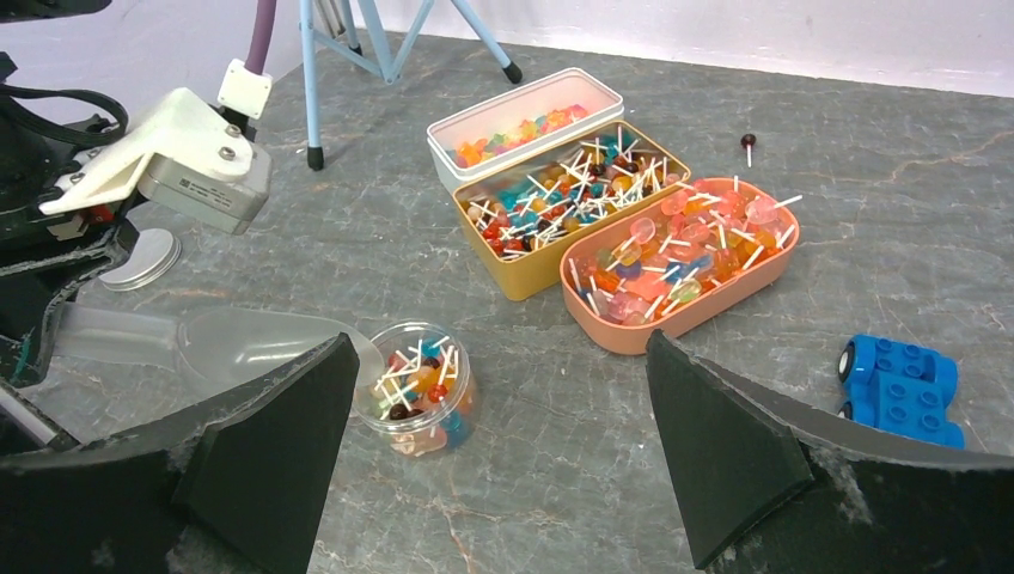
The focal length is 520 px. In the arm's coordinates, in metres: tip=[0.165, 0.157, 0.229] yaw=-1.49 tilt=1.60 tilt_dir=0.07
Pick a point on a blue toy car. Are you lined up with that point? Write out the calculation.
Blue toy car: pixel (899, 377)
Going straight down, the gripper lands at: (561, 550)
Gap right in the image: about 0.220 m
Gap up in the image: about 0.081 m
Image right, in the arm's axes = (cos(yaw), sin(yaw)) = (cos(-1.49), sin(-1.49)) = (0.081, -0.997)
Image up, in the arm's axes = (-sin(yaw), cos(yaw)) = (0.997, 0.081)
Move = gap right * image right + gap up * image up = 0.220 * (0.081, -0.997) + 0.081 * (0.997, 0.081) = (0.099, -0.213) m
Target = tip + move = (0.165, 0.157) + (0.099, -0.213) = (0.264, -0.056) m
Length of the move = sqrt(0.099^2 + (-0.213)^2) = 0.235 m
Lined up (within 0.02 m)? 0.235 >= 0.02, so no
